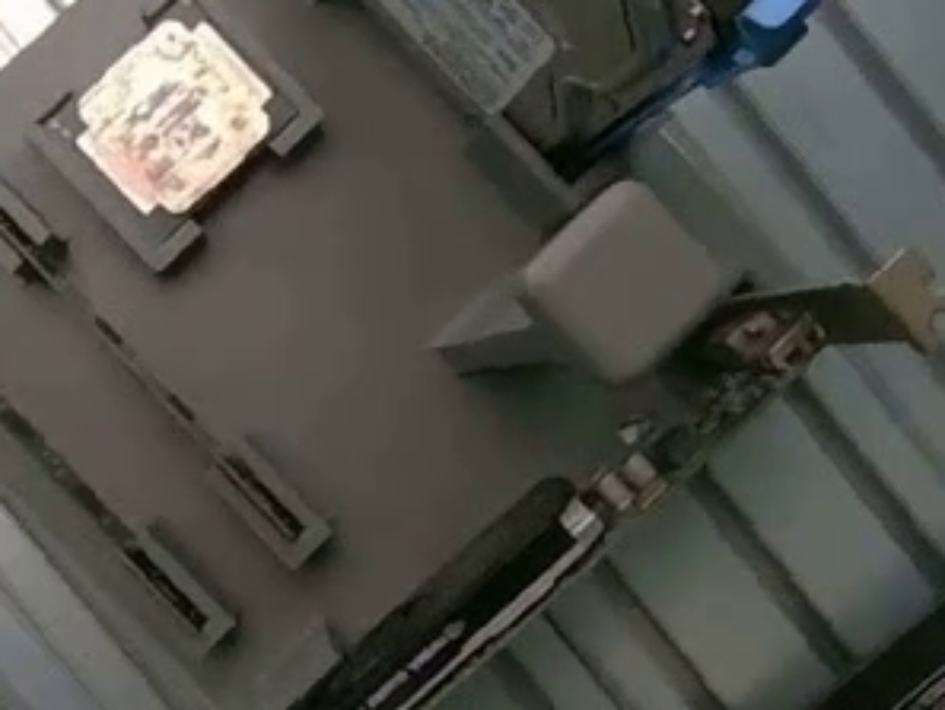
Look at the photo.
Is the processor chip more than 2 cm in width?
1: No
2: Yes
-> 2
